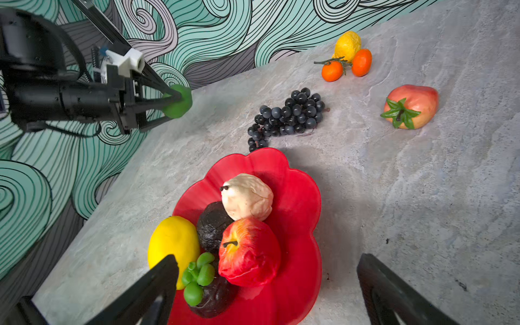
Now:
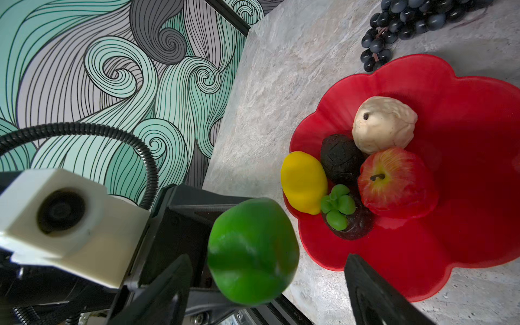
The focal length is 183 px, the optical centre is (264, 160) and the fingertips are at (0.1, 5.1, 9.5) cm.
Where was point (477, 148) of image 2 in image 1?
[302, 221]
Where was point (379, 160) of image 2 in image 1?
[234, 228]
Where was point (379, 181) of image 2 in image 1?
[232, 248]
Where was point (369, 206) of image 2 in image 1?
[222, 274]
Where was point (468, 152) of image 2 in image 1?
[298, 224]
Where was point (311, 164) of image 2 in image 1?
[184, 230]
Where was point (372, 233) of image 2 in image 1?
[232, 307]
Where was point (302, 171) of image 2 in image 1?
[173, 236]
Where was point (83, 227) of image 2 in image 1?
out of view
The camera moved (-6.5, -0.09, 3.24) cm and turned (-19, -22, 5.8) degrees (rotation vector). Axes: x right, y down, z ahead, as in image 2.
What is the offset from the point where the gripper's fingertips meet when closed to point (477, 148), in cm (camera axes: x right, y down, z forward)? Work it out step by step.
Same point in image 1: (302, 221)
Lens distortion: small
With the camera's turn undone = (302, 221) rotated by (19, 22, -5.8) degrees = (386, 154)
Disparity in x = 386 - 477 = -91 px
Pixels from centre = 386 - 264 = 122 px
Depth = (focal length * move right - pixels from centre * move ahead) / disparity = (183 * (-6.5) - 122 * 3.24) / (-91) = (-1189.5 - 395.28) / (-91) = -1584.78 / (-91) = 17.4 cm
Right of the camera ≈ 20.4 cm
Down from the camera ≈ -1.1 cm
From the fingertips = (right, down, depth) - fingertips = (20.4, -1.1, 17.4) - (0.1, 5.1, 9.5) = (20.3, -6.2, 7.9) cm
Is that point where the fingertips would close? no
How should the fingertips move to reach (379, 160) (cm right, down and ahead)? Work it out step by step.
Same point in image 1: (234, 228)
Lens distortion: small
With the camera's turn undone = (234, 228) rotated by (19, 22, -5.8) degrees = (309, 163)
Disparity in x = 309 - 379 = -70 px
Pixels from centre = 309 - 264 = 45 px
Depth = (focal length * move right - pixels from centre * move ahead) / disparity = (183 * (-6.5) - 45 * 3.24) / (-70) = (-1189.5 - 145.8) / (-70) = -1335.3 / (-70) = 19.1 cm
Right of the camera = (x - centre x) * depth / focal length = (379 - 264) * 19.1 / 183 = 12.0 cm
Down from the camera = (y - centre y) * depth / focal length = (160 - 160) * 19.1 / 183 = 0.0 cm
From the fingertips = (right, down, depth) - fingertips = (12.0, 0.0, 19.1) - (0.1, 5.1, 9.5) = (11.9, -5.1, 9.6) cm
Is that point where the fingertips would close? no
